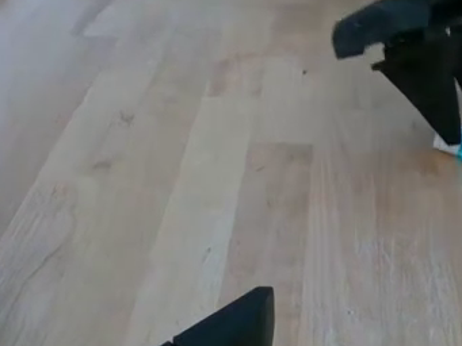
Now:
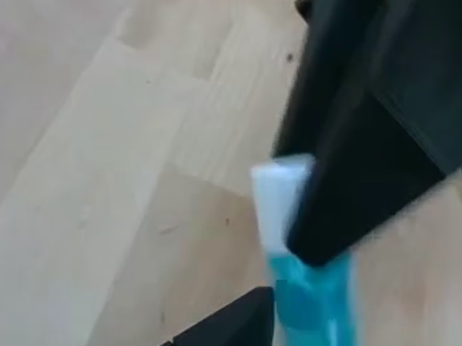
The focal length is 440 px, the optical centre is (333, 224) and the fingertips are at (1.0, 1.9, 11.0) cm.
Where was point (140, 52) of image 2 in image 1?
[220, 97]
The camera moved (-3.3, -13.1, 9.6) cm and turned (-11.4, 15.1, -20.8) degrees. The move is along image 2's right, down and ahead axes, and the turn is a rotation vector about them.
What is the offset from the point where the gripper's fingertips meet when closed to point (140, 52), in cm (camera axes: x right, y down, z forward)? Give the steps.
Same point in image 1: (220, 97)
Lens distortion: small
With the camera's turn undone = (220, 97) rotated by (11.4, -15.1, 20.8) degrees = (152, -86)
Disparity in y = -86 - 52 = -138 px
Pixels from centre = -86 - 224 = -310 px
Depth = (focal length * move down - pixels from centre * move ahead) / disparity = (440 * (-13.1) - (-310) * 9.6) / (-138) = (-5764 - (-2976)) / (-138) = -2788 / (-138) = 20.2 cm
Right of the camera ≈ -8.9 cm
Down from the camera ≈ -8.0 cm
From the fingertips = (right, down, depth) - fingertips = (-8.9, -8.0, 20.2) - (1.0, 1.9, 11.0) = (-9.9, -9.9, 9.2) cm
Would closing now pinch that exact spot? no
